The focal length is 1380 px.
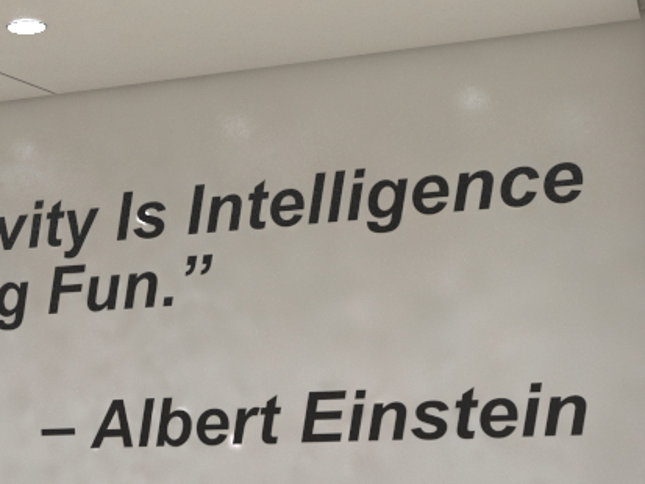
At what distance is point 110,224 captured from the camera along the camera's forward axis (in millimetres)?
8408

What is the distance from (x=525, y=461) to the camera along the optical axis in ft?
25.2

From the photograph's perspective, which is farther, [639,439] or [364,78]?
[364,78]

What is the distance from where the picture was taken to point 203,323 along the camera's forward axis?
821 centimetres

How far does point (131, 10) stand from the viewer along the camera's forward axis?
6659mm

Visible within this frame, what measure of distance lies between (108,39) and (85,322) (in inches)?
78.1

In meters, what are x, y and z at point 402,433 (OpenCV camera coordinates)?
(0.45, 1.08, 7.85)

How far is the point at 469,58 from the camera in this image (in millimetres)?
7903

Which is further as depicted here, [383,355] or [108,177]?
[108,177]

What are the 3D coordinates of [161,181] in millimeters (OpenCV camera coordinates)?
(-970, -364, 8342)

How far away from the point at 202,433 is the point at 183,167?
159 cm

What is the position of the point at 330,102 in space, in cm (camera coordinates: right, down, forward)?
(4, -80, 810)

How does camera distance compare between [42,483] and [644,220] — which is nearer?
[644,220]

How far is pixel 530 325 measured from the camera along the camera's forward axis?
25.3 feet

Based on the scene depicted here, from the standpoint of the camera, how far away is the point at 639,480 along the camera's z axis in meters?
7.51

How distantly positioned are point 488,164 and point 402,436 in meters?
1.59

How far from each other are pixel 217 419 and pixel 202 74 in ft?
6.70

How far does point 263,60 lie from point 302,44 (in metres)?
0.39

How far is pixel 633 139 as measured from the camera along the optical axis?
7.65m

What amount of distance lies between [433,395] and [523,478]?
67 cm

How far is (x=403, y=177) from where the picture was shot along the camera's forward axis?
7.96 m
